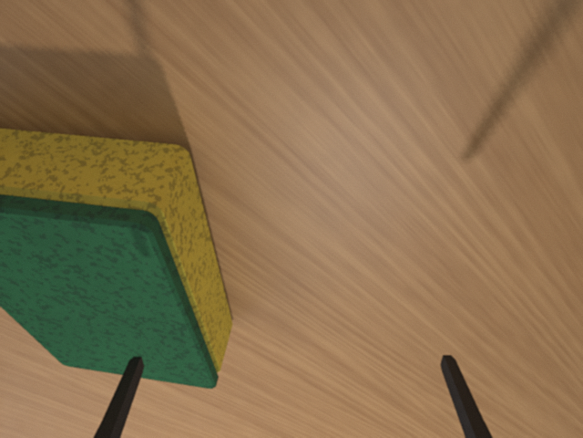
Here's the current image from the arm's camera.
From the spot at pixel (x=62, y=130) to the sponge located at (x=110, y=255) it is 4.4cm.
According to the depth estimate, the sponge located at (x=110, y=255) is 11.5cm from the camera.
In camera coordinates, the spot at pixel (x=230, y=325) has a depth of 19.9cm.
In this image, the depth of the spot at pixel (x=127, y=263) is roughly 11.6cm.
